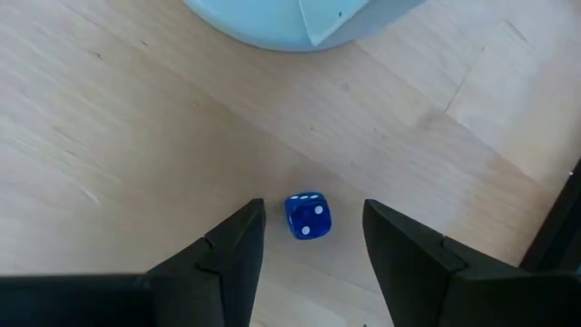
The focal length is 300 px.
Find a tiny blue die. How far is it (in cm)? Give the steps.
Position in the image: (309, 216)
Opposite edges: (302, 192), (314, 238)
Size in the image = √((314 - 302)² + (238 - 192)²) = 48 px
Actual size ≈ 1.8 cm
Distance = focal length · actual size / size in the image = 300 · 1.8 / 48 = 11.2 cm
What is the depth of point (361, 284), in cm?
12.1
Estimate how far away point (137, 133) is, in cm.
10.0
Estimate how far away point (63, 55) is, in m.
0.094
